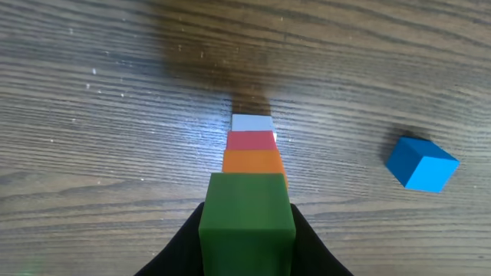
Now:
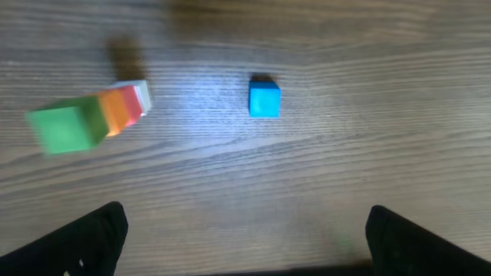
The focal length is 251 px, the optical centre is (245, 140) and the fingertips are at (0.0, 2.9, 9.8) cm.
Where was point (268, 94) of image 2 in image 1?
[442, 165]
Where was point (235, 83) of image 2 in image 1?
[382, 135]
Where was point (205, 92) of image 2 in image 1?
[340, 141]
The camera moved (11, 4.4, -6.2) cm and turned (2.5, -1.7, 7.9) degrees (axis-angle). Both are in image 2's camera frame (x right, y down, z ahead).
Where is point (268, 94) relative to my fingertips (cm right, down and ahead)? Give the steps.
In image 1: (442, 165)
Lens distortion: small
Without the rotation = (442, 165) rotated by (-2.5, 1.7, -7.9) degrees = (457, 148)
Parallax in x = 457 - 268 = 189 px
Pixels from centre = 457 - 245 = 212 px
Depth = (focal length * move right - pixels from centre * move ahead) / parallax = (251 * 11 - 212 * (-6.2)) / 189 = (2761 - (-1314.4)) / 189 = 4075.4 / 189 = 21.6 cm
Right of the camera = (x - centre x) * depth / focal length = (268 - 245) * 21.6 / 251 = 2.0 cm
Down from the camera = (y - centre y) * depth / focal length = (94 - 140) * 21.6 / 251 = -4.0 cm
From the fingertips = (right, down, depth) - fingertips = (2.0, -4.0, 21.6) - (0.0, 2.9, 9.8) = (2.0, -6.9, 11.8) cm
Between the fingers? no
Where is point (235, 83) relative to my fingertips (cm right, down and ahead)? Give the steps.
In image 1: (382, 135)
Lens distortion: small
Without the rotation = (382, 135) rotated by (-2.5, 1.7, -7.9) degrees = (390, 126)
Parallax in x = 390 - 235 = 155 px
Pixels from centre = 390 - 245 = 145 px
Depth = (focal length * move right - pixels from centre * move ahead) / parallax = (251 * 11 - 145 * (-6.2)) / 155 = (2761 - (-899)) / 155 = 3660 / 155 = 23.6 cm
Right of the camera = (x - centre x) * depth / focal length = (235 - 245) * 23.6 / 251 = -0.9 cm
Down from the camera = (y - centre y) * depth / focal length = (83 - 140) * 23.6 / 251 = -5.4 cm
From the fingertips = (right, down, depth) - fingertips = (-0.9, -5.4, 23.6) - (0.0, 2.9, 9.8) = (-0.9, -8.3, 13.8) cm
Between the fingers? no
